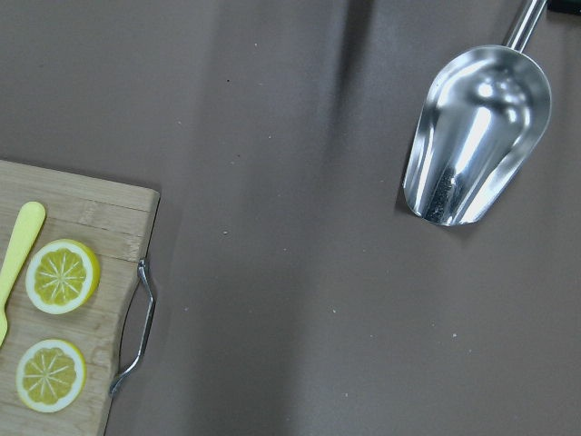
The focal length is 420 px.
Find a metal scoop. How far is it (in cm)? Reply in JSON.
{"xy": [485, 117], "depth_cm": 34.8}
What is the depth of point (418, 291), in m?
0.36
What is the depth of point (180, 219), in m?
0.38
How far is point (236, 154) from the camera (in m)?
0.39
